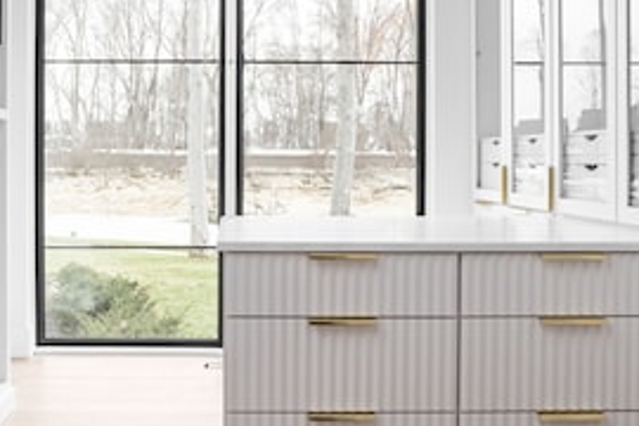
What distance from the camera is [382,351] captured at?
249 cm

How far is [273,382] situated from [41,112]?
2650mm

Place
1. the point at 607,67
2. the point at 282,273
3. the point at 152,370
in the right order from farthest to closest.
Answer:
the point at 152,370
the point at 607,67
the point at 282,273

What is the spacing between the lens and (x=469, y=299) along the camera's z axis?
2.50m

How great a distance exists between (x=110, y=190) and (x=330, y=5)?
4.54 ft

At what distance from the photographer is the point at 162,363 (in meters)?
4.53

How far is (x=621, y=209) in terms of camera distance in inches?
120

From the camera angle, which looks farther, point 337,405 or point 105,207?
point 105,207

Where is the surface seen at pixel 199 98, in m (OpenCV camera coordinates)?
(-0.58, -0.55, 4.69)

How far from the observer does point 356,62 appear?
15.7 ft

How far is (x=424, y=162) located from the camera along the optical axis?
4820mm

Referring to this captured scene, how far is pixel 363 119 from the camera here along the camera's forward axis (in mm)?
4809

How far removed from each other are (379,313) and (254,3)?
2.59 meters

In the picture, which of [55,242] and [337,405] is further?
[55,242]

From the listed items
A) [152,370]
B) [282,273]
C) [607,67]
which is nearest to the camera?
[282,273]

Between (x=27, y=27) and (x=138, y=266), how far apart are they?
1.25m

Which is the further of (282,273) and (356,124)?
(356,124)

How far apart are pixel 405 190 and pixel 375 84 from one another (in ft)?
1.77

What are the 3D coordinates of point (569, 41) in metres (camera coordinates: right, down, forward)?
(0.86, -0.60, 3.47)

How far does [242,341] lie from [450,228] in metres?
0.80

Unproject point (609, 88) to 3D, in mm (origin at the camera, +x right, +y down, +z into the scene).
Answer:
(884, -383, 3091)

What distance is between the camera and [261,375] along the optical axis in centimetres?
245

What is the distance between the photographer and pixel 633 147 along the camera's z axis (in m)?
2.96
